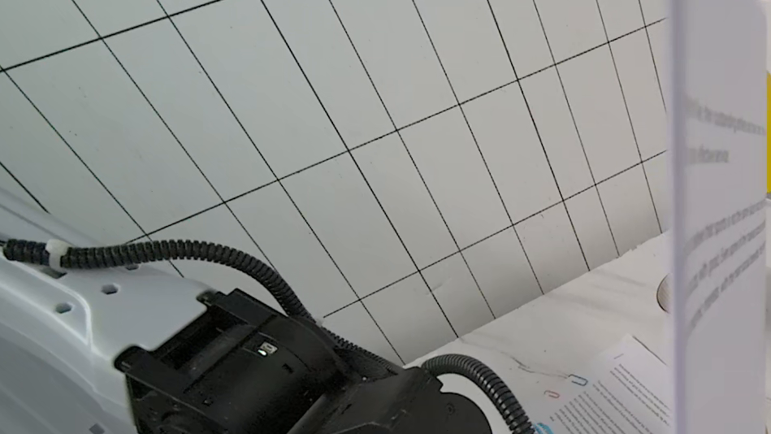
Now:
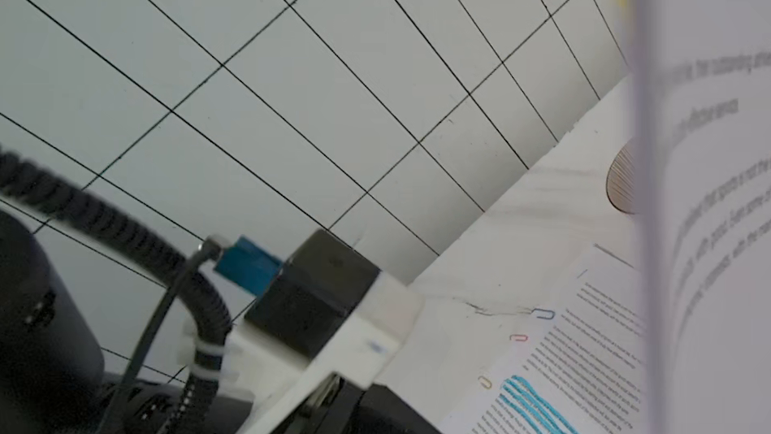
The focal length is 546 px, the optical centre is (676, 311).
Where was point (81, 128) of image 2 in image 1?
[282, 143]
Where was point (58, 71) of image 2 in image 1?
[287, 102]
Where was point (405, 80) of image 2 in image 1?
[520, 177]
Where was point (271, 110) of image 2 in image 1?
[416, 170]
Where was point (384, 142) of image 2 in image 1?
[487, 217]
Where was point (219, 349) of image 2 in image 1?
moved
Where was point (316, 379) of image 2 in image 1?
moved
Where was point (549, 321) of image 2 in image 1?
[581, 387]
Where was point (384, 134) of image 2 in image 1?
[489, 211]
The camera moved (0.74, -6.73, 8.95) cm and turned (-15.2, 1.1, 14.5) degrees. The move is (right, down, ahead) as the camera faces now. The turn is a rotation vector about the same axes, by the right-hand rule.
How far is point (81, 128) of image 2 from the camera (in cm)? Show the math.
In image 1: (282, 143)
Lens distortion: small, but non-square pixels can throw off triangulation
Estimated depth: about 48.5 cm
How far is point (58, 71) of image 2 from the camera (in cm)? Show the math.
In image 1: (287, 102)
Lens distortion: small, but non-square pixels can throw off triangulation
Estimated depth: about 46.3 cm
